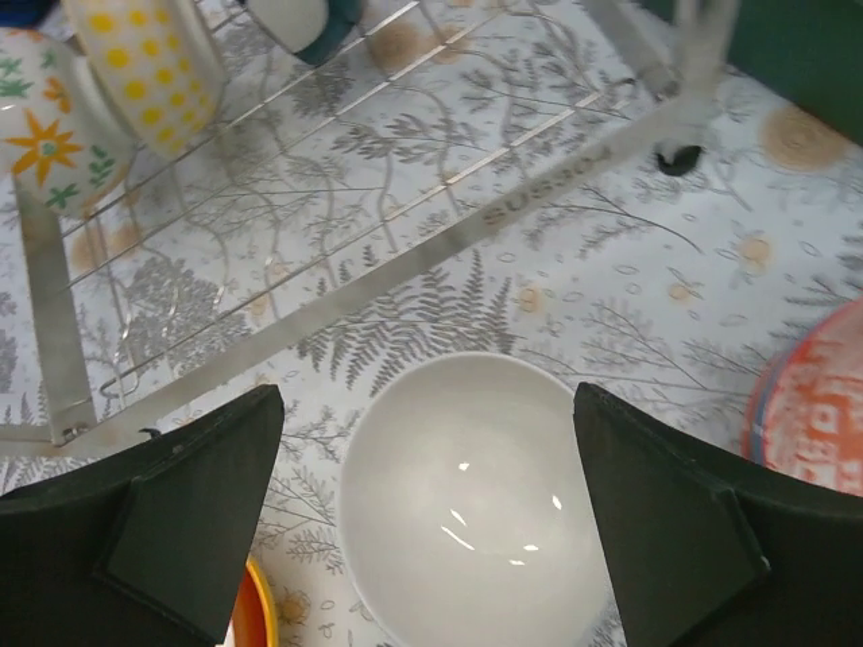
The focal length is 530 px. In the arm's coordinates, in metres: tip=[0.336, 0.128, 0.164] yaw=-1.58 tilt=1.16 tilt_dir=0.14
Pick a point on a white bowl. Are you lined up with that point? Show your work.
White bowl: at (472, 546)
Spot straight below the gripper: (498, 424)
Gap right in the picture ≈ -0.018 m
Gap up in the picture ≈ -0.055 m
Picture right, in the arm's axes = (cos(yaw), sin(yaw)) = (cos(-1.58), sin(-1.58)) = (-0.009, -1.000)
Picture up, in the arm's axes = (-sin(yaw), cos(yaw)) = (1.000, -0.009)
Move = gap right × picture right + gap up × picture up = -0.018 × (-0.009, -1.000) + (-0.055) × (1.000, -0.009) = (-0.055, 0.018) m
Target = tip + move = (0.336, 0.128) + (-0.055, 0.018) = (0.281, 0.146) m
Distance to move = √((-0.055)² + 0.018²) = 0.058 m
Lined up (within 0.02 m)? 0.058 ≥ 0.02, so no
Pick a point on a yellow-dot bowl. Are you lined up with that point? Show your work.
Yellow-dot bowl: at (151, 50)
Spot straight below the gripper: (498, 424)
Gap right in the picture ≈ -0.168 m
Gap up in the picture ≈ 0.194 m
Picture right, in the arm's axes = (cos(yaw), sin(yaw)) = (cos(-1.58), sin(-1.58)) = (-0.009, -1.000)
Picture up, in the arm's axes = (-sin(yaw), cos(yaw)) = (1.000, -0.009)
Move = gap right × picture right + gap up × picture up = -0.168 × (-0.009, -1.000) + 0.194 × (1.000, -0.009) = (0.196, 0.166) m
Target = tip + move = (0.336, 0.128) + (0.196, 0.166) = (0.532, 0.294) m
Distance to move = √(0.196² + 0.166²) = 0.257 m
Lined up (within 0.02 m)? 0.257 ≥ 0.02, so no
